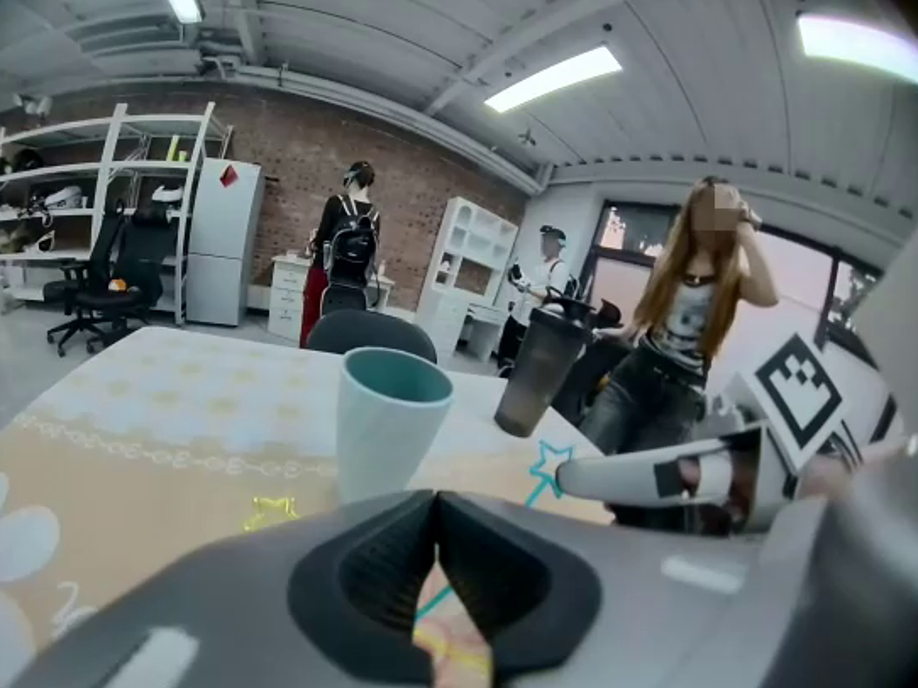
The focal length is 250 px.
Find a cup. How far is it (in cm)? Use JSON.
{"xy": [392, 434], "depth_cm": 14.5}
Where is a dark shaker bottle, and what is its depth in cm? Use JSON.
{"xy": [553, 341], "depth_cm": 32.1}
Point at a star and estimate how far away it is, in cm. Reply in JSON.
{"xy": [546, 477], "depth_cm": 30.3}
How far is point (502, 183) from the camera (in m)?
2.99
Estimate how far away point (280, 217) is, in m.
2.27
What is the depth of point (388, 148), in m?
2.33
